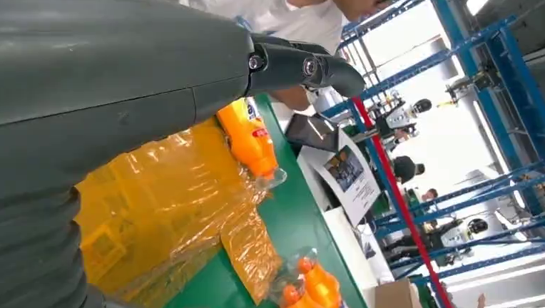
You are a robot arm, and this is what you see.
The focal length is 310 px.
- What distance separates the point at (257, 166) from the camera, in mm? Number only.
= 507
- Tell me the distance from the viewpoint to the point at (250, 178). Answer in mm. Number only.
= 555
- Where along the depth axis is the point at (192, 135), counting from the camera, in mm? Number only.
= 455
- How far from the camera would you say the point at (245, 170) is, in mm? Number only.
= 549
